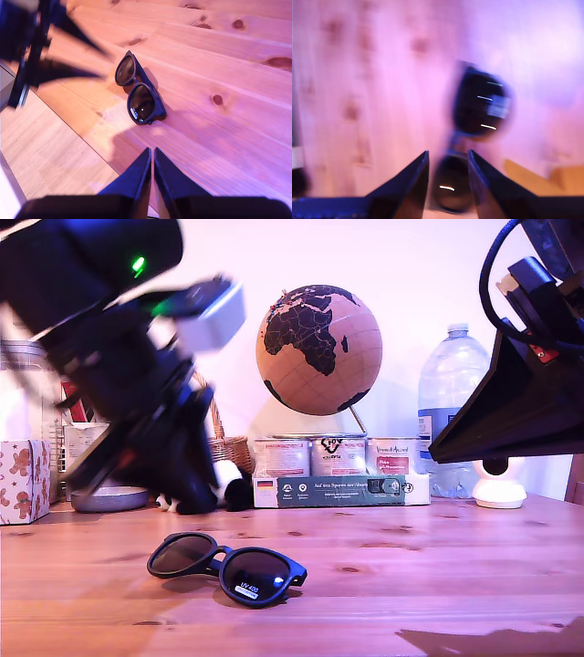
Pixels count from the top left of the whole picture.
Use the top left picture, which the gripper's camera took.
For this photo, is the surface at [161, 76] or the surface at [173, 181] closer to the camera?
The surface at [173, 181] sits closer.

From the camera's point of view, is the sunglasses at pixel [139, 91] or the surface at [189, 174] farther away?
The more distant is the sunglasses at pixel [139, 91].

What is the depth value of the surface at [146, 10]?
Approximately 47.8 cm.

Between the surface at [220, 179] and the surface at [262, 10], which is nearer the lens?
The surface at [220, 179] is closest.

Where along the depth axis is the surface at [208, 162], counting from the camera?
The depth is 22.7 cm.

